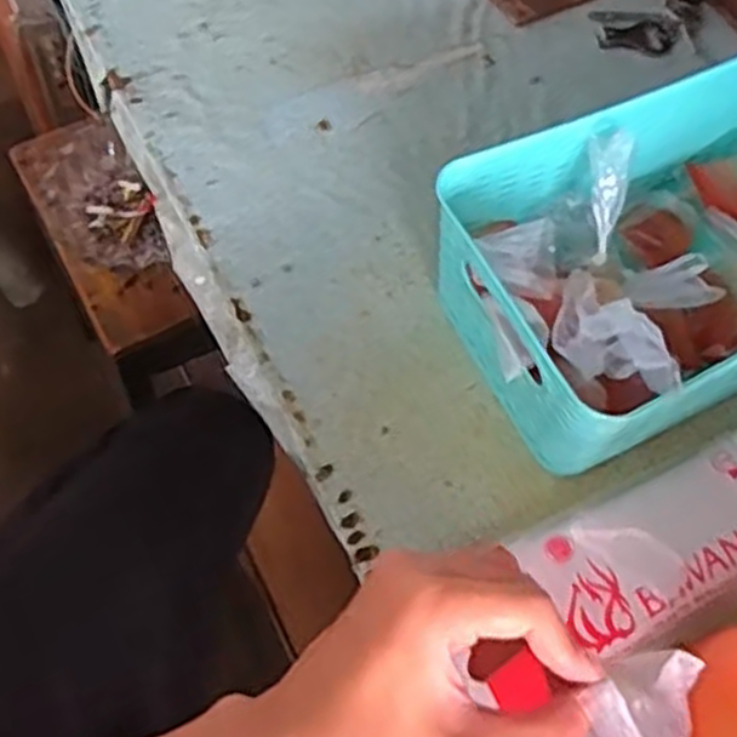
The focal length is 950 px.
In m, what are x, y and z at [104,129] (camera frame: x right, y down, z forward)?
(-0.272, -0.246, 0.954)

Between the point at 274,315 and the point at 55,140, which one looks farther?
the point at 55,140

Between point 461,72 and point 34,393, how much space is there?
884 mm

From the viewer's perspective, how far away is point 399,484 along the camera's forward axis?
0.538 metres

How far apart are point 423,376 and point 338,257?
9.7 centimetres

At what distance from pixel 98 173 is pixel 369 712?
759mm

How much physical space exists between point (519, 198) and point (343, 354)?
13.9 centimetres

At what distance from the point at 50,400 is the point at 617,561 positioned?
3.302ft

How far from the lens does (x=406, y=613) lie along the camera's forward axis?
35.1cm

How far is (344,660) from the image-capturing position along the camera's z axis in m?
0.360

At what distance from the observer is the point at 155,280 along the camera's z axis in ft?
3.084

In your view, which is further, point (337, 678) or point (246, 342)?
point (246, 342)

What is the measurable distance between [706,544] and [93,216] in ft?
2.264

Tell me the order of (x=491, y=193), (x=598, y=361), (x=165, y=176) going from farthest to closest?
(x=165, y=176) > (x=491, y=193) > (x=598, y=361)

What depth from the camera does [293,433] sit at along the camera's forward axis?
547mm

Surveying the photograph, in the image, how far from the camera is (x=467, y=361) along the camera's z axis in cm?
58.0

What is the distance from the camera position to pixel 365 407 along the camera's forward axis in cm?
55.7

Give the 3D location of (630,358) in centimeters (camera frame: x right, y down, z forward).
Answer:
(12.3, -0.5, 44.7)

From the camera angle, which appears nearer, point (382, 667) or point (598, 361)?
point (382, 667)

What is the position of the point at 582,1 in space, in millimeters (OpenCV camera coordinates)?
(168, -287, 716)

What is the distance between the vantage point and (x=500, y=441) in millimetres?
557

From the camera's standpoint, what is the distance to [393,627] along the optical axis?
0.352 meters

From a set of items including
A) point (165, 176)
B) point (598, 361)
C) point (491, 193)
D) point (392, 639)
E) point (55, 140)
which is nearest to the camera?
point (392, 639)
